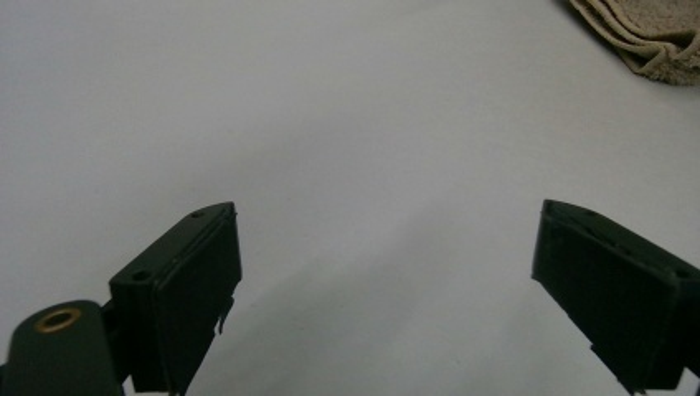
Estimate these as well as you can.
additional distance the spot at pixel column 611, row 134 beyond the spot at pixel column 248, row 287:
6.1 cm.
distance camera to the spot at pixel column 99, row 259:
12.6 cm.
Distance (the spot at pixel column 248, row 287, the spot at pixel column 611, row 134):
19.5 cm.
the spot at pixel column 218, row 28 ↔ the spot at pixel column 18, row 345 distance:
20.2 cm.
the spot at pixel column 218, row 28 vs the spot at pixel column 428, row 344 depth delta:
9.3 cm.
camera-to-spot at pixel column 169, row 147 distance:
15.8 cm.
the spot at pixel column 18, row 345 distance from lens:
5.5 cm.
